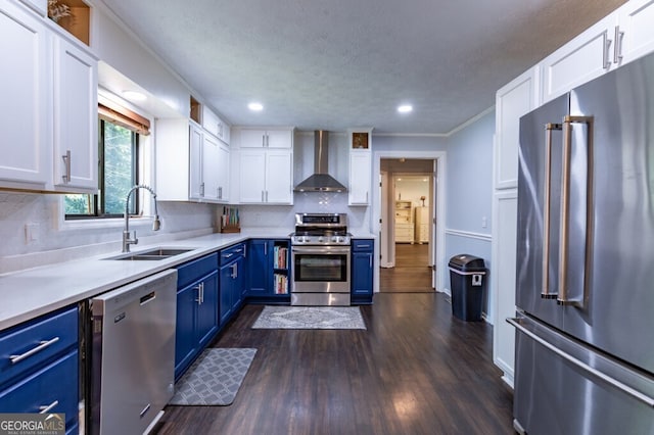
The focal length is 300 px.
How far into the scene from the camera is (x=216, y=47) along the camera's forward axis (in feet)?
7.43

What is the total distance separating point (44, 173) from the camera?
145cm

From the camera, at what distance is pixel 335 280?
13.2 feet

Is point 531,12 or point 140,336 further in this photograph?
point 531,12

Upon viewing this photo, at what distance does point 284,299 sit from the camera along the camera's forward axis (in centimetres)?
404

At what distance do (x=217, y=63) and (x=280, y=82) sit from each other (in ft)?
1.92

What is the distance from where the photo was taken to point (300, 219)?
4.57m

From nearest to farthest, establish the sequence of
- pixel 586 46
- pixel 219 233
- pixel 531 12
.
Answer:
pixel 586 46, pixel 531 12, pixel 219 233

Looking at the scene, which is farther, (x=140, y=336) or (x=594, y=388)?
(x=140, y=336)

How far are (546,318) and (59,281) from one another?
242cm

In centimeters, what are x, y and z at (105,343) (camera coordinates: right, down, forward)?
(-96, 55, 129)

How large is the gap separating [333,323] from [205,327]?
141cm

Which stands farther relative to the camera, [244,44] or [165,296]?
[244,44]

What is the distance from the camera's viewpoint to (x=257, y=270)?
3.98 m

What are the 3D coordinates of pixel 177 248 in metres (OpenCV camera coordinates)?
(-1.33, 0.28, 2.65)

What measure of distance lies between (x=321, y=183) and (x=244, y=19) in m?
2.59

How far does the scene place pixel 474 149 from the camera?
12.7 feet

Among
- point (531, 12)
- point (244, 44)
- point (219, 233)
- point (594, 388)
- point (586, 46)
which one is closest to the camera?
point (594, 388)

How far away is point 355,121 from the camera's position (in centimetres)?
404

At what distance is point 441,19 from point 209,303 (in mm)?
2821

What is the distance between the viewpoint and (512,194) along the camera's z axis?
2.06 meters

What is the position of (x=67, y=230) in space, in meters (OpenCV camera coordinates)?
(-1.70, 0.08, 1.95)

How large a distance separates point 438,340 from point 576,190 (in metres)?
2.14
